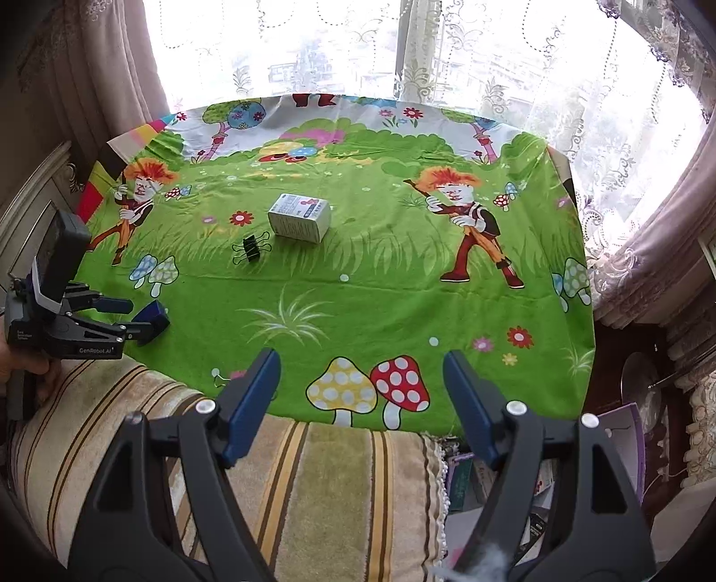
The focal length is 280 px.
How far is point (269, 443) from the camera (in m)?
0.162
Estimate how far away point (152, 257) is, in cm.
32.7
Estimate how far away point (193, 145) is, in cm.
50.2
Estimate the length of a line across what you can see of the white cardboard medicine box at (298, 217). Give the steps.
True size ≈ 5.5 cm
Edge pixels: (294, 238), (303, 196)
Size in pixels = √((303 - 294)² + (238 - 196)²) = 43 px
